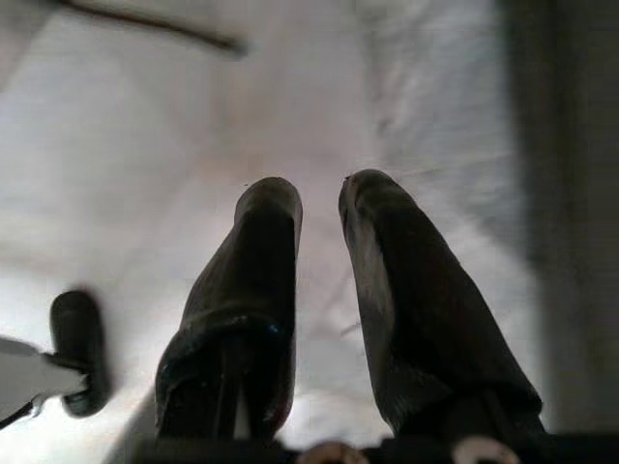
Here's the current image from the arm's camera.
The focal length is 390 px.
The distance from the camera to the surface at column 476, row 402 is 0.074 m.
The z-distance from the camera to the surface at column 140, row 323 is 0.639 m.
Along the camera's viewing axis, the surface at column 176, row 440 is 0.063 m out.
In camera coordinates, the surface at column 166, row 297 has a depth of 0.641 m.
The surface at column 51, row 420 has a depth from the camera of 0.640 m.
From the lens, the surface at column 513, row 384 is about 0.075 m away.
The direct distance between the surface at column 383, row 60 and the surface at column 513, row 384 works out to 0.690 m.
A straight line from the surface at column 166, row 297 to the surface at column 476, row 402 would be 0.632 m long.
